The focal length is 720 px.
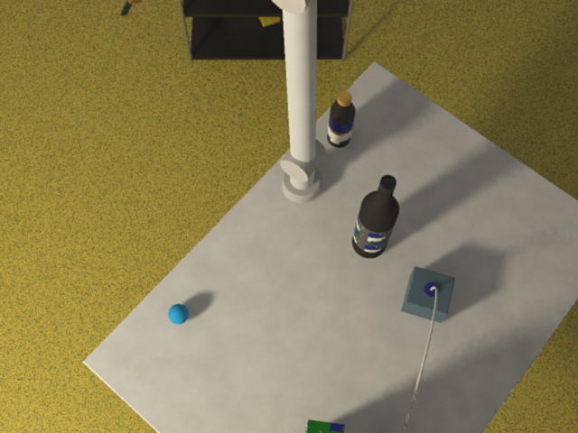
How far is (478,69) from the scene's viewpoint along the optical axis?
256.2 centimetres

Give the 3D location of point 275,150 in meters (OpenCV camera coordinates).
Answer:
(-0.044, -0.224, 2.419)

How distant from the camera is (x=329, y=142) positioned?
65.82 inches

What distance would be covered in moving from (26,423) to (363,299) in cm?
113.2

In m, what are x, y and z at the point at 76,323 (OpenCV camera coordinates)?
(-0.645, 0.325, 2.171)

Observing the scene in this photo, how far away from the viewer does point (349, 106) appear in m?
1.543

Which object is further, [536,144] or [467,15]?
[467,15]

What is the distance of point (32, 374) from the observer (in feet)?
6.915

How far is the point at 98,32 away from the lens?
2.602 metres

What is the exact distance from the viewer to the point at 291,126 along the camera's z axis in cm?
136.8

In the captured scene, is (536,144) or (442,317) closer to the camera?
(442,317)

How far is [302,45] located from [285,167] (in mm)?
407

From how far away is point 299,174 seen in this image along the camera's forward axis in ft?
4.895

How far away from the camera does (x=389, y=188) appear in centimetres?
129.6

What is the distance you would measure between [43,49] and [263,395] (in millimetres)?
1699

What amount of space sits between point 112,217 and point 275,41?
0.861m

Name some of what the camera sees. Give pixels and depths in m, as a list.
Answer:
- bottle (340,121): 1.563 m
